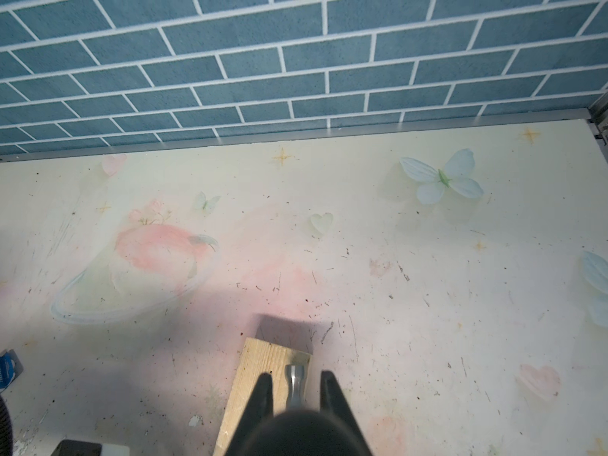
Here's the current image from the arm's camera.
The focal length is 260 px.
Q1. Estimate how far from the lens the point at (x=250, y=277) is. Measure in mm. Just the number.
A1. 365

Q2. For this image, determine the depth of the point at (x=334, y=124). Measure in mm. Just the number.
A2. 480

Q3. Does the point at (x=208, y=318) or the point at (x=256, y=347) sit farther from the camera?
A3. point at (x=208, y=318)

